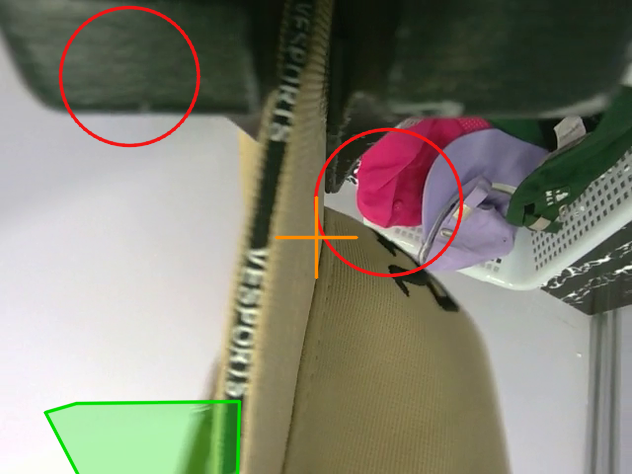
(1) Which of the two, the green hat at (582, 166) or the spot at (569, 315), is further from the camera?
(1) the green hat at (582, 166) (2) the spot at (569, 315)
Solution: (2)
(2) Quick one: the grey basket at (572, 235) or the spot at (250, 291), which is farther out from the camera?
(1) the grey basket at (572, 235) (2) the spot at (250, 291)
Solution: (1)
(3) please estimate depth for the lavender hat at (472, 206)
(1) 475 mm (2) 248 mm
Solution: (1)
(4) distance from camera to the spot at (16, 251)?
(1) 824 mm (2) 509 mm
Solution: (2)
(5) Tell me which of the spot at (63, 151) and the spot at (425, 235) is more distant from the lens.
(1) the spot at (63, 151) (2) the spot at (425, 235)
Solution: (1)
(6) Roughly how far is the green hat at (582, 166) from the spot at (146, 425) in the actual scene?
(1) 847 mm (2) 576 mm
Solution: (2)
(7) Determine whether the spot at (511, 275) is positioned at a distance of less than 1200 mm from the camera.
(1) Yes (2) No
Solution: (1)
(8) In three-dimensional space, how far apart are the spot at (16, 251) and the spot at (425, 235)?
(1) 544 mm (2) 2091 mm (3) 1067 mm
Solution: (1)
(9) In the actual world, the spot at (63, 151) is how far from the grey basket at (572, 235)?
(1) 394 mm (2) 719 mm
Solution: (2)
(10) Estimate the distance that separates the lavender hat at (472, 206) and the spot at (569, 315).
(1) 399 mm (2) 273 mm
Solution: (1)
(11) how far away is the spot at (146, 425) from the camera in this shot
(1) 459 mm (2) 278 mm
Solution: (1)
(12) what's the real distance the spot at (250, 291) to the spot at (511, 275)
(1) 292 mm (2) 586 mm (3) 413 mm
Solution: (2)
